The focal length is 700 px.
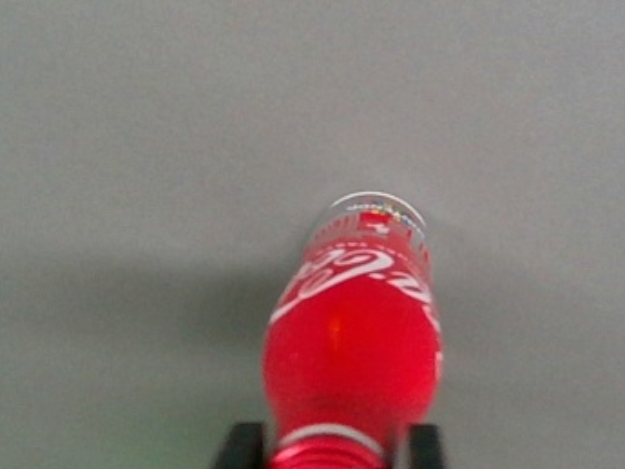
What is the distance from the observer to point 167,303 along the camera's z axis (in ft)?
1.05

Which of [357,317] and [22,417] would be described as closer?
[357,317]

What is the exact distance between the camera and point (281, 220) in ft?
1.00

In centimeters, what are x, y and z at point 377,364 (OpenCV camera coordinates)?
(1.5, 3.0, 16.1)

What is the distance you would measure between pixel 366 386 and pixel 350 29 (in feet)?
0.56

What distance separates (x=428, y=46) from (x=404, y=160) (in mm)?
47

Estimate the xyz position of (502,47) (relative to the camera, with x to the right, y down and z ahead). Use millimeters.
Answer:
(76, -75, 274)

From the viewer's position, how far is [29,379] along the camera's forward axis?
340 mm

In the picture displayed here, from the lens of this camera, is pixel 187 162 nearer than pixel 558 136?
No

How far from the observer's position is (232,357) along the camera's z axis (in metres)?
0.33

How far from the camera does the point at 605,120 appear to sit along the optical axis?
0.909 ft

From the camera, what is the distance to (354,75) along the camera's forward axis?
0.931 ft

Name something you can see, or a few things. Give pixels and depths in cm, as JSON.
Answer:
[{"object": "bottle", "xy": [346, 334], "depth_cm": 16.7}]

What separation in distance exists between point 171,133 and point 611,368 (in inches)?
8.68

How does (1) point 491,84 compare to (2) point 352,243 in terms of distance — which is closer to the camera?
(2) point 352,243

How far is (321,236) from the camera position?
0.24 metres

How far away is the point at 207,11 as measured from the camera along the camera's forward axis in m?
0.28

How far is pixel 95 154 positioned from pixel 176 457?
0.487ft
